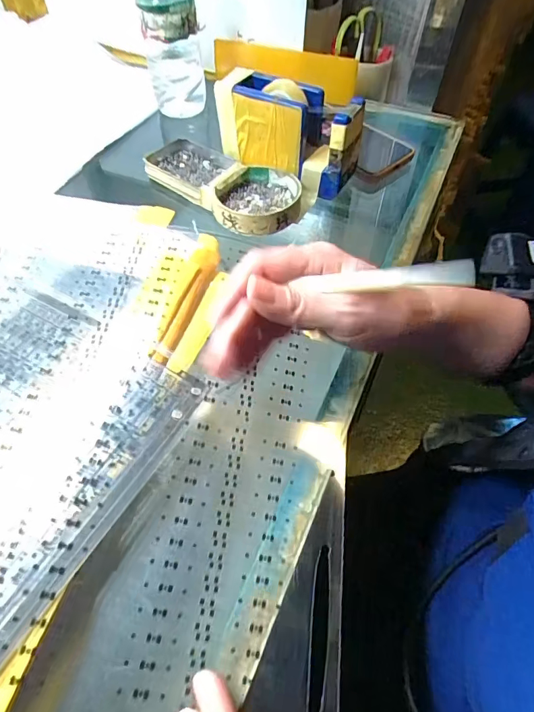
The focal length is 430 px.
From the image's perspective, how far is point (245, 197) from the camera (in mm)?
429

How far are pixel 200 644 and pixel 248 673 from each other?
2.7 cm

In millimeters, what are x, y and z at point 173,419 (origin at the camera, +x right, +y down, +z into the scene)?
(-57, 38, 261)

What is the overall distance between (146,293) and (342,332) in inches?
5.89

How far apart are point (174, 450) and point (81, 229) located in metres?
0.22

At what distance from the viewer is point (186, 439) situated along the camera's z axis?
257 mm

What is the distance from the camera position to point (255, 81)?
413 mm

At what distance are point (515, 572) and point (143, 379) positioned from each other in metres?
0.27

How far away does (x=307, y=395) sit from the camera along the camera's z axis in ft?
0.96

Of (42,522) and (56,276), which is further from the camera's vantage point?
(56,276)

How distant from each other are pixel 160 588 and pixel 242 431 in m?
0.10

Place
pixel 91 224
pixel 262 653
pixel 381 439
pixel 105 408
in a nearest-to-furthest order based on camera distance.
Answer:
pixel 262 653 < pixel 105 408 < pixel 91 224 < pixel 381 439

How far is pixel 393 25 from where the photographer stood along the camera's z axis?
55.6cm

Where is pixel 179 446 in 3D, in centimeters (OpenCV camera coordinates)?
(-5.2, 5.3, 25.4)

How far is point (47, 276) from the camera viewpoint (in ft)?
1.06

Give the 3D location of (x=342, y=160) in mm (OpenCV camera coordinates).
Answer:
(69, -179, 394)

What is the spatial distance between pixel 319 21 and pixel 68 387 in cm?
58.7

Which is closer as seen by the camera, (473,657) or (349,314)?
(349,314)

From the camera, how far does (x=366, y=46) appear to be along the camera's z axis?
0.60 meters

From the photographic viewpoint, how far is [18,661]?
0.19 m

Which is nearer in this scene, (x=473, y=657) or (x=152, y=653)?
(x=152, y=653)

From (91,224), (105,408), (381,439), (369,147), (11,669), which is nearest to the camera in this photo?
(11,669)

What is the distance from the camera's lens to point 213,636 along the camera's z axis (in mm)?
217
